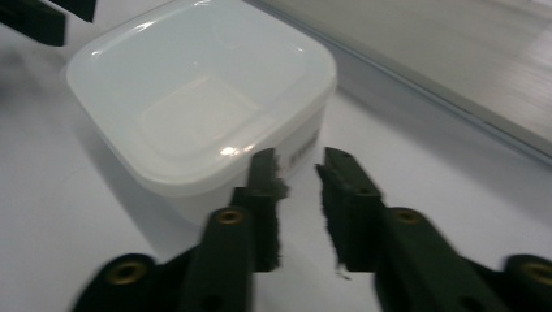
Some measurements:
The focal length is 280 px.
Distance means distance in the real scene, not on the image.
(1) Estimate the distance that separates the spot at [68, 72] and the spot at [503, 37].
Solution: 0.306 m
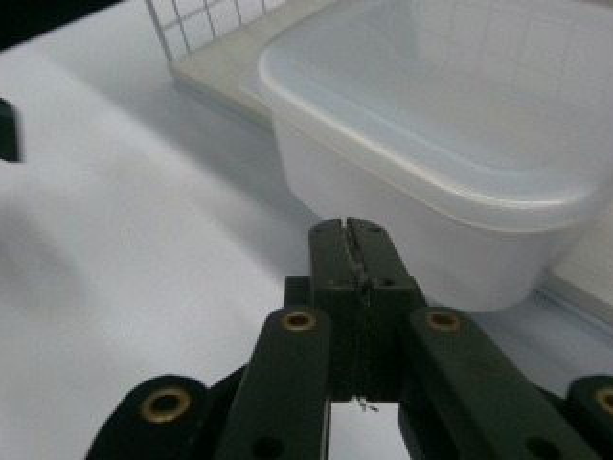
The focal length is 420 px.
(2) Estimate the distance that separates the spot at [64, 223] and the spot at [102, 96].
Solution: 0.120 m
